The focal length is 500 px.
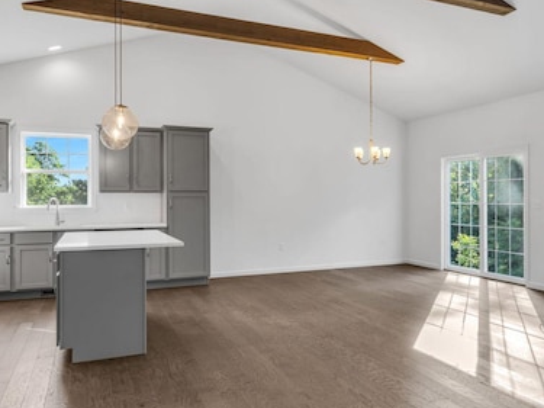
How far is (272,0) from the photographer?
603 cm

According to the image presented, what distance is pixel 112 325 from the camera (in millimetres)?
4010

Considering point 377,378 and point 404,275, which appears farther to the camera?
point 404,275

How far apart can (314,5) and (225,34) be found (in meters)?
1.18

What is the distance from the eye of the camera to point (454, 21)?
541 centimetres

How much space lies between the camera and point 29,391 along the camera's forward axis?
11.1 ft

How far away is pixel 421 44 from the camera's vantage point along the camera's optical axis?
6.14 m

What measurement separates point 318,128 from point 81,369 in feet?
18.6

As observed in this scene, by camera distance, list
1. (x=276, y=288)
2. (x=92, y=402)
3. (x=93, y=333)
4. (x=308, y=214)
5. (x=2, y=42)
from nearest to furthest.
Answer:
(x=92, y=402) < (x=93, y=333) < (x=2, y=42) < (x=276, y=288) < (x=308, y=214)

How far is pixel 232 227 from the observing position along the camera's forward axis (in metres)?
7.82

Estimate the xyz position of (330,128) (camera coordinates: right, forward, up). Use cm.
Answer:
(101, 848, 130)

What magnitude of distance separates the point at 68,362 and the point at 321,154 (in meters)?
5.45

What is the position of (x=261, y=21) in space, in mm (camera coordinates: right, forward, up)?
(-124, 6578, 2420)

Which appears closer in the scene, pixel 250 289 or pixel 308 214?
pixel 250 289

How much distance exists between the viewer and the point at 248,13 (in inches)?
251

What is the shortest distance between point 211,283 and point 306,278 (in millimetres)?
1443

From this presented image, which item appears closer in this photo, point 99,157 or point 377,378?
point 377,378

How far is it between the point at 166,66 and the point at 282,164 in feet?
7.60

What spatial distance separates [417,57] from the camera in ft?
21.3

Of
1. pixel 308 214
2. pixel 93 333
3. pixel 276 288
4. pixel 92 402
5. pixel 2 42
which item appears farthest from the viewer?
pixel 308 214

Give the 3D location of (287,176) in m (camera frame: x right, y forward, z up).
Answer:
(0.28, 8.17, 0.46)

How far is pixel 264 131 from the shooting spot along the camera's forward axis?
26.4ft

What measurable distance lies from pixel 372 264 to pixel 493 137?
303cm
